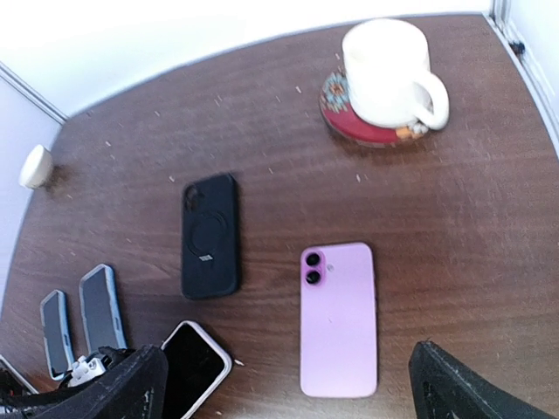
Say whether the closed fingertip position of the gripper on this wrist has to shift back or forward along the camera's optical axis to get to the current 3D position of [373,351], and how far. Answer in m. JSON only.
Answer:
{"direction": "forward", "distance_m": 0.142}

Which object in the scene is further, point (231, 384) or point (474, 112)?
point (474, 112)

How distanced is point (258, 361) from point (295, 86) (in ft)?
1.185

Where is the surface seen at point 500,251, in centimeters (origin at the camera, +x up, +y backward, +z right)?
(-4.3, -23.1, 20.9)

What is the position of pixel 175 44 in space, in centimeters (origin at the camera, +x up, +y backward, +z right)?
(34.7, -53.6, -23.1)

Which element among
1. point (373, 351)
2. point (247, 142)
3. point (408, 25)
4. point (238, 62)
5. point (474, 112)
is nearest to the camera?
point (373, 351)

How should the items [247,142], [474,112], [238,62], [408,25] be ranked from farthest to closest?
[238,62] > [247,142] > [474,112] > [408,25]

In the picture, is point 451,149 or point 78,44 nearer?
point 451,149

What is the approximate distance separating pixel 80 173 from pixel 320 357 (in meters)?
0.598

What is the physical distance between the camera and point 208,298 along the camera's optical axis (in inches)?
12.24

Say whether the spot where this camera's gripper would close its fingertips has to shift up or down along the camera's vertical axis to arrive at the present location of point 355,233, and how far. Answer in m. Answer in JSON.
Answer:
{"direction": "up", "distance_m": 0.028}

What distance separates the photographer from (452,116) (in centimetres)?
30.4

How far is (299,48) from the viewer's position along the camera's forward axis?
1.471 feet

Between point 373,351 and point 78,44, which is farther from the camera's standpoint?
point 78,44

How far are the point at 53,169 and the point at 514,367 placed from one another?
0.952 meters

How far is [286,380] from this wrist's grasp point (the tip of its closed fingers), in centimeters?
19.7

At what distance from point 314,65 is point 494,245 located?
1.142ft

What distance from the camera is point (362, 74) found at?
26.9cm

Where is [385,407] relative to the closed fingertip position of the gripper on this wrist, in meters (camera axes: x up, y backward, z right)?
(-0.124, -0.121, 0.090)

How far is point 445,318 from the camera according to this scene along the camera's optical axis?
0.748ft

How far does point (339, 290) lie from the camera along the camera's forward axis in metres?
0.268

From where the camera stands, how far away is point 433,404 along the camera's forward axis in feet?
0.246

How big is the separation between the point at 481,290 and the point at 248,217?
26.1cm

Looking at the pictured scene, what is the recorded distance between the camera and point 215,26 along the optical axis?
19.60 inches

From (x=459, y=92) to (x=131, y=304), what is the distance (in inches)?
20.24

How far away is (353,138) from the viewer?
12.82 inches

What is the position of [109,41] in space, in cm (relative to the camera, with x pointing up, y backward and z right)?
(37.4, -51.7, -39.3)
